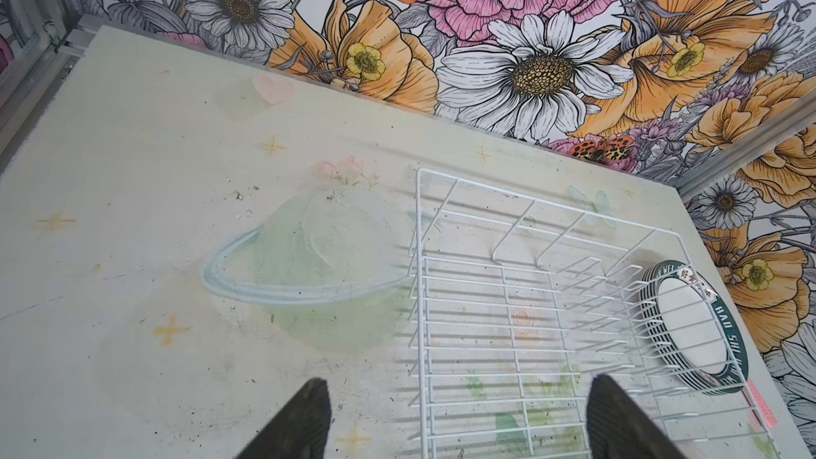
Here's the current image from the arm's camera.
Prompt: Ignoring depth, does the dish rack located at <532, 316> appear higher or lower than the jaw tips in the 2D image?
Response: higher

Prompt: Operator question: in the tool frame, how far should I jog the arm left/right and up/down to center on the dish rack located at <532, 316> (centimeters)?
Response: 10.3 centimeters right / 27.5 centimeters down

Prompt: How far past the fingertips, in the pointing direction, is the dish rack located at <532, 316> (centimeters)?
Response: 31.1 centimeters

